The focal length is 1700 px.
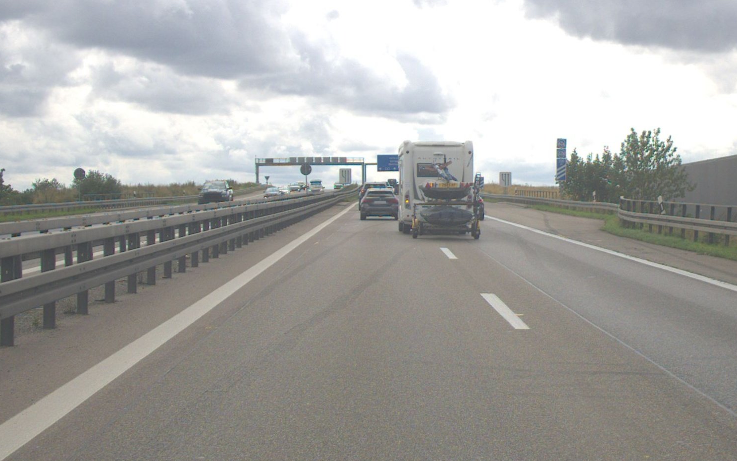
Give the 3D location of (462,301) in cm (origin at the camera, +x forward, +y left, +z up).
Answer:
(2219, -123, -92)

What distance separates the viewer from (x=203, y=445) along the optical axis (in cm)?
999

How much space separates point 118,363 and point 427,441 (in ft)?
16.6

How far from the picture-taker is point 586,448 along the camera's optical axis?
9.89 metres

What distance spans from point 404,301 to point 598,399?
10057 millimetres

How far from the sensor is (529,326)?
59.8ft

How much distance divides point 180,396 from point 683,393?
3.74 metres

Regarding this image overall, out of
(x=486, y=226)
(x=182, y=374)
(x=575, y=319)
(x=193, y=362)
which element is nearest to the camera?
(x=182, y=374)

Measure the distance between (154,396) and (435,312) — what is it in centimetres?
827

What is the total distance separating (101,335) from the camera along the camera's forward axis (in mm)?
17156

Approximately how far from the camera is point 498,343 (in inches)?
645

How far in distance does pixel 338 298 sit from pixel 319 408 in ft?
35.7

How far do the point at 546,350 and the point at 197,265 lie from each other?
49.6 ft

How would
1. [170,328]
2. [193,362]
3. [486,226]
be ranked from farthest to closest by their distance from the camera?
[486,226] → [170,328] → [193,362]

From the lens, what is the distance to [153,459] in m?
9.49

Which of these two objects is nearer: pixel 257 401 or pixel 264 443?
pixel 264 443

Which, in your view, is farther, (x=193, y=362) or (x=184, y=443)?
(x=193, y=362)

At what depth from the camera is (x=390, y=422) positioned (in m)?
11.0

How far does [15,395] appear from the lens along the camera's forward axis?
12.3 metres

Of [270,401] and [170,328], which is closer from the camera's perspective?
[270,401]

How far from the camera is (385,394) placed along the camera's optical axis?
1239cm

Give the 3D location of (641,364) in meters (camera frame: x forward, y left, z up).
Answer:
(14.54, -2.34, -1.14)

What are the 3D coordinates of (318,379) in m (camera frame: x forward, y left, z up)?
(13.32, 0.39, -1.16)
